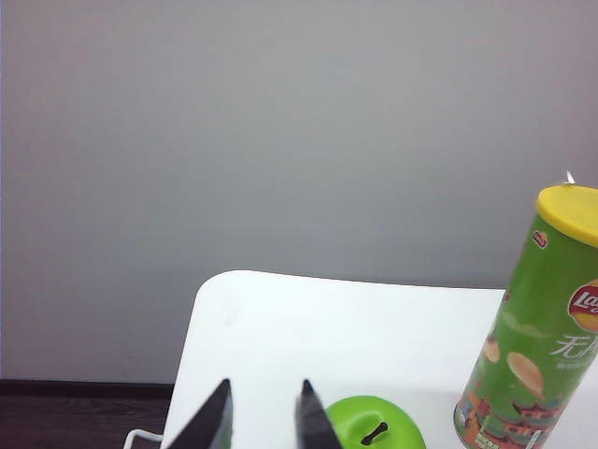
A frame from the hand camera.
Lining up the fingers on the apple at (364, 421) means moving them 1.8 inches to the right and 6.3 inches down.
To grasp the can at (540, 345), the jaws have to slide right.
Seen from the camera, the can at (540, 345) lies at a depth of 10.4 inches.
The gap between the jaw tips and the yellow lid at (567, 206) is about 8.6 inches.
Depth-wise, along the approach, the apple at (364, 421) lies in front of the fingers by 4.4 inches.
